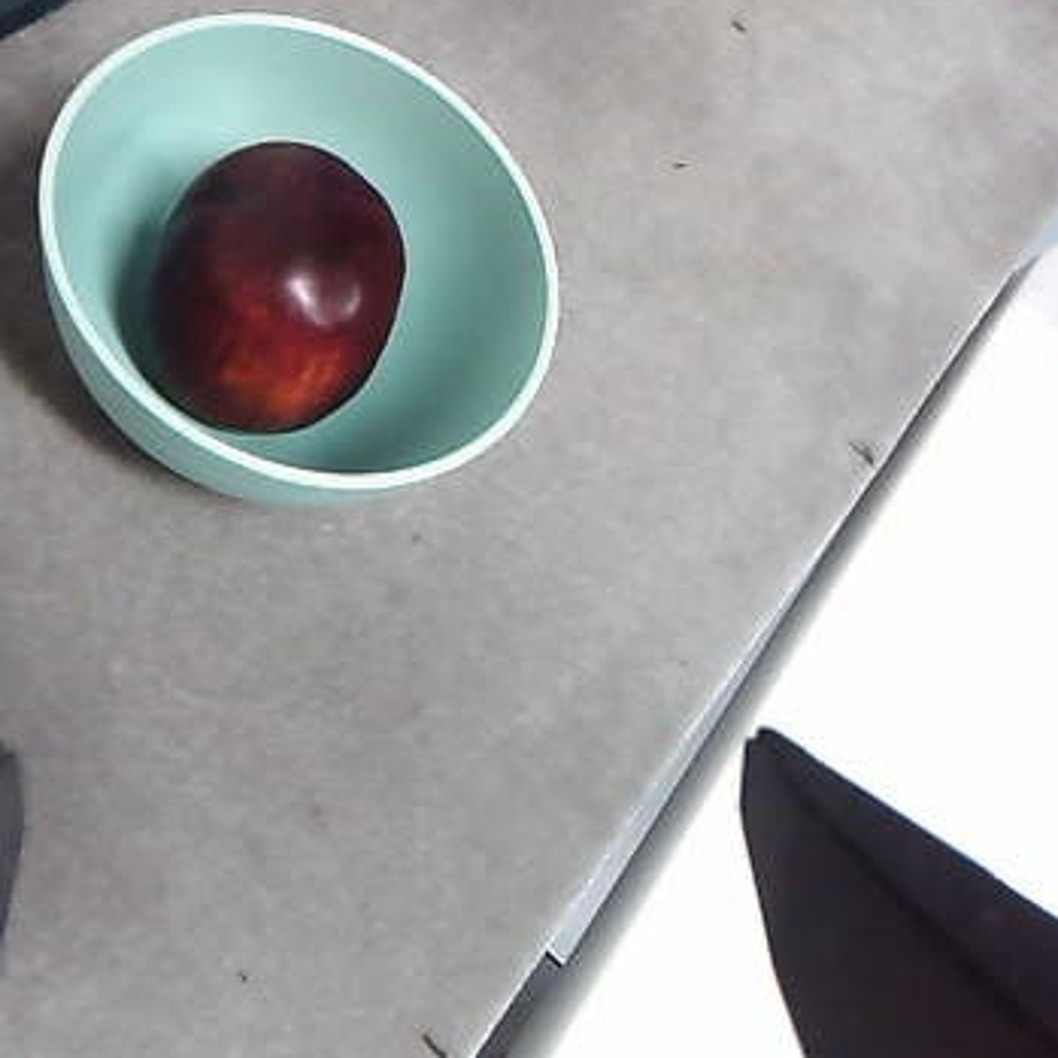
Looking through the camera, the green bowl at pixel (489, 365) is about 340 millimeters away.
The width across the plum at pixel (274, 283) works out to 54 millimeters.
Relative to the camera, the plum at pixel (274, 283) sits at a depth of 297 millimeters.
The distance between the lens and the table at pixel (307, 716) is 318 millimeters.
